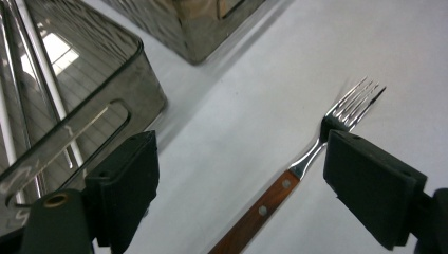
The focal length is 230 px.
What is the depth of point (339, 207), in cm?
17.4
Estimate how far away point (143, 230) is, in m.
0.173
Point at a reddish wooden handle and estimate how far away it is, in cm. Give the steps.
Position in the image: (237, 238)
Edge pixels: (249, 210), (262, 223)
Span in the image = √((262 − 249)² + (223 − 210)²) = 18 px
Physical span ≈ 1.4 cm
Depth = focal length × physical span ÷ span in the image = 230 × 1.4 ÷ 18 = 17.9 cm
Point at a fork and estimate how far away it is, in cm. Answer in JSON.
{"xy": [342, 118], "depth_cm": 19.9}
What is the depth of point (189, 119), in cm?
20.4
